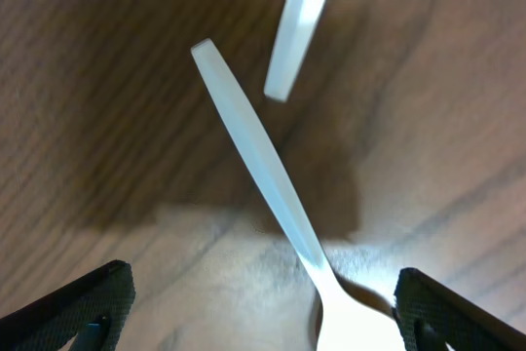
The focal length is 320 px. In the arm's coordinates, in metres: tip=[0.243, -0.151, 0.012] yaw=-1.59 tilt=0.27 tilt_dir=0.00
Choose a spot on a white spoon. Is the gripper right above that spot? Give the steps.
White spoon: pixel (358, 330)
Going straight down, the gripper lands at: (262, 256)
Error right in the picture ≈ 0.038 m
Error up in the picture ≈ -0.029 m
Picture right, in the arm's axes = (cos(yaw), sin(yaw)) = (cos(-1.59), sin(-1.59)) = (-0.019, -1.000)
Picture up, in the arm's axes = (-sin(yaw), cos(yaw)) = (1.000, -0.019)
Move = error right × picture right + error up × picture up = 0.038 × (-0.019, -1.000) + (-0.029) × (1.000, -0.019) = (-0.030, -0.037) m
Goal = tip + move = (0.243, -0.151) + (-0.030, -0.037) = (0.213, -0.188) m
Distance to move = √((-0.030)² + (-0.037)²) = 0.048 m
Lined up (within 0.02 m)? 0.048 ≥ 0.02, so no
